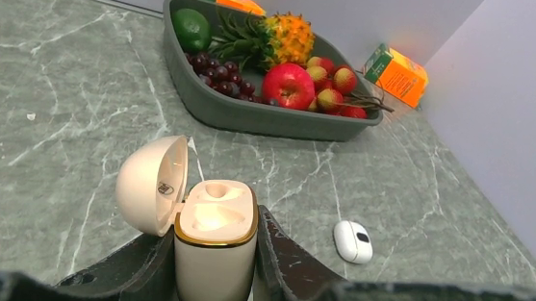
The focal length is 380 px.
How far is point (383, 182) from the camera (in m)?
0.598
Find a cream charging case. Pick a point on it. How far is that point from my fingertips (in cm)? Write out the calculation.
Where the fingertips would meet: at (223, 211), depth ≈ 14.9 cm
Cream charging case: at (215, 221), depth ≈ 11.0 cm
Forward = object depth - fingertip depth = 11.0 - 14.9 = -3.9 cm
Right of the fingertips ≈ -0.1 cm
Down from the fingertips ≈ -0.2 cm
Total distance = √(forward² + right² + down²) = √((-3.9)² + (-0.1)² + (-0.2)²) = 3.9 cm
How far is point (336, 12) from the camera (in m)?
0.769
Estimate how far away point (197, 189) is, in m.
0.127
